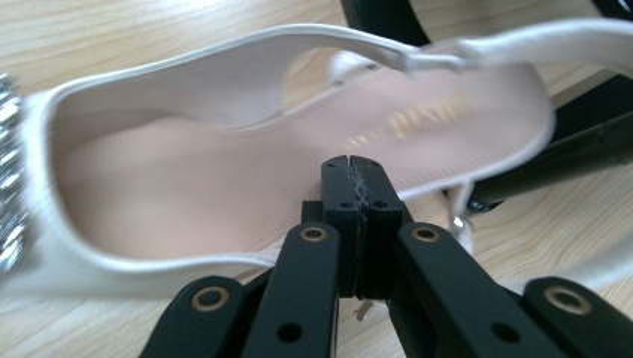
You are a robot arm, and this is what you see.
closer: the point at column 138, row 324 or the point at column 368, row 258 ... the point at column 368, row 258
farther object (the point at column 577, row 193 | the point at column 294, row 112) ... the point at column 577, row 193
the point at column 39, row 32 → the white slingback shoe at column 194, row 172 length ... 94 millimetres
the point at column 368, row 258 ↔ the point at column 577, row 193 distance ... 199 millimetres
far object the point at column 39, row 32 vs the point at column 51, row 231 ... the point at column 39, row 32
